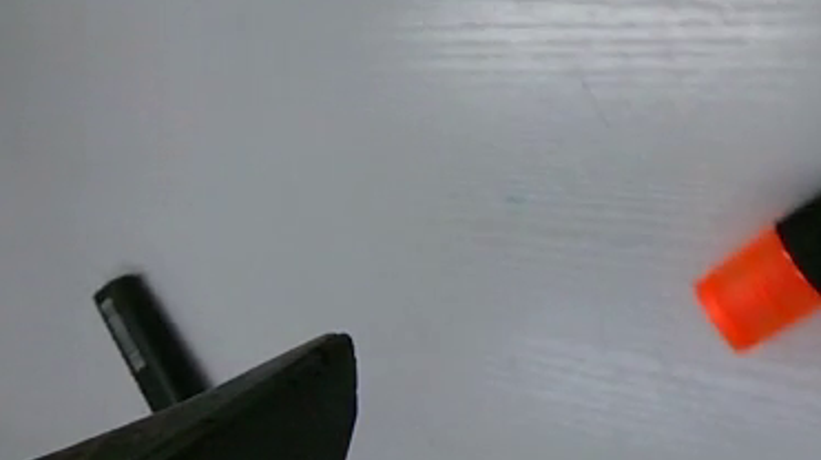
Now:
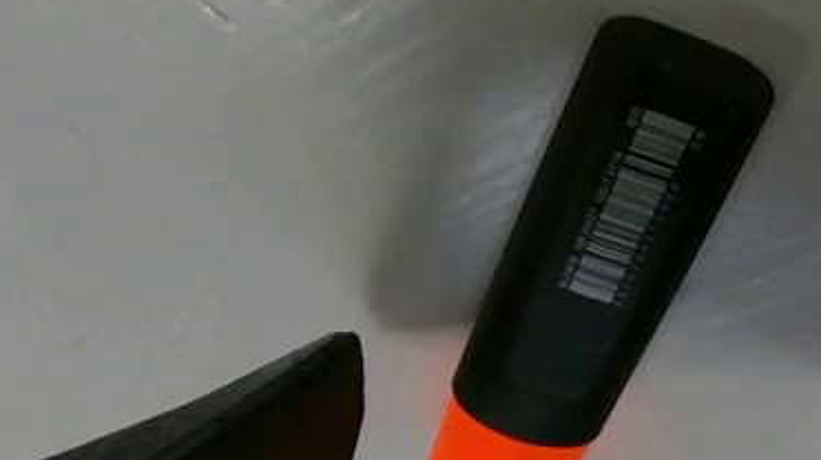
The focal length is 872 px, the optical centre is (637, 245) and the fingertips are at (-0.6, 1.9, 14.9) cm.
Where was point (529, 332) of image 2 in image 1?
out of view
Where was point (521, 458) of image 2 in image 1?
[781, 281]
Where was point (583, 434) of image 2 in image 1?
out of view
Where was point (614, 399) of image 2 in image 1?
out of view
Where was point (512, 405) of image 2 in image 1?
[804, 241]
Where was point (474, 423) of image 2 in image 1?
[776, 238]
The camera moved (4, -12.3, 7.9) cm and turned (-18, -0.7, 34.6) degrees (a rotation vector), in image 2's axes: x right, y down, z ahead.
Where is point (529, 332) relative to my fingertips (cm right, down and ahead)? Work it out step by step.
In image 1: out of view, so can't triangulate
Depth ≈ 13.1 cm
Right of the camera = (x - centre x) * depth / focal length = (529 - 637) * 13.1 / 872 = -1.6 cm
Down from the camera = (y - centre y) * depth / focal length = (332 - 245) * 13.1 / 872 = 1.3 cm
Offset = (right, down, depth) - fingertips = (-1.6, 1.3, 13.1) - (-0.6, 1.9, 14.9) = (-1.0, -0.6, -1.8) cm
Between the fingers? maybe
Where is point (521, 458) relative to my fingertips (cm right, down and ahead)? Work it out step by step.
In image 1: (781, 281)
Lens distortion: small
Without the rotation = (781, 281) rotated by (18, 0.7, -34.6) degrees = (710, -81)
Parallax in y = -81 - 458 = -539 px
Pixels from centre = -81 - 245 = -326 px
Depth = (focal length * move down - pixels from centre * move ahead) / parallax = (872 * (-12.3) - (-326) * 7.9) / (-539) = (-10725.6 - (-2575.4)) / (-539) = -8150.2 / (-539) = 15.1 cm
Right of the camera = (x - centre x) * depth / focal length = (521 - 637) * 15.1 / 872 = -2.0 cm
Down from the camera = (y - centre y) * depth / focal length = (458 - 245) * 15.1 / 872 = 3.7 cm
Offset = (right, down, depth) - fingertips = (-2.0, 3.7, 15.1) - (-0.6, 1.9, 14.9) = (-1.4, 1.8, 0.2) cm
Between the fingers? maybe
